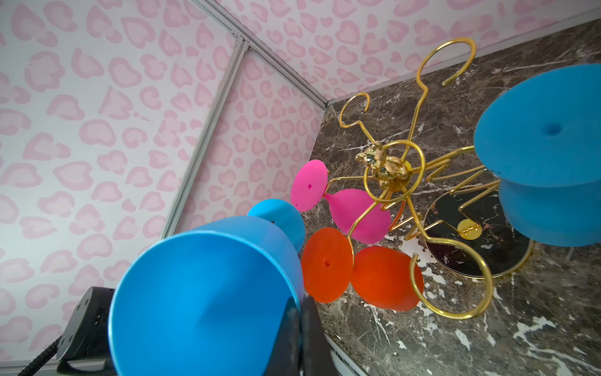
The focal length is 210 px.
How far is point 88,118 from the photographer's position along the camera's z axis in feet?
1.81

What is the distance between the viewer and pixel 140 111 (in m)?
0.61

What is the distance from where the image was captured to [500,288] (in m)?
0.34

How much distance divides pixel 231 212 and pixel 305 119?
0.49 m

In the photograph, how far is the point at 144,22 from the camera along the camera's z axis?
594 mm

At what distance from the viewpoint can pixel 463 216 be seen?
0.39 metres

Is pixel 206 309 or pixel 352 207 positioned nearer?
pixel 206 309

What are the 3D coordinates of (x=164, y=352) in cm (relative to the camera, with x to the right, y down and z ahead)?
(-6.5, 7.5, 10.2)

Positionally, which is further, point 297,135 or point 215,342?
point 297,135

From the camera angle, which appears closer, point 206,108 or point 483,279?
point 483,279

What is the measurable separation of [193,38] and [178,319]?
0.80m

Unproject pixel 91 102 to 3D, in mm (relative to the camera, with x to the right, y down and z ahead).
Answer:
(-546, -214, 554)

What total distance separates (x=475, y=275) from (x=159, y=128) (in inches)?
32.82

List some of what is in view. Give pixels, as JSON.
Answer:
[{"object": "wine glass rack", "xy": [387, 166]}]

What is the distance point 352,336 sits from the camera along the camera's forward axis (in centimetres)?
49.8

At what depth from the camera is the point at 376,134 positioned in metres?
0.64

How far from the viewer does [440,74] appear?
540 mm

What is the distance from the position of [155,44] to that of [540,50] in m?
0.91
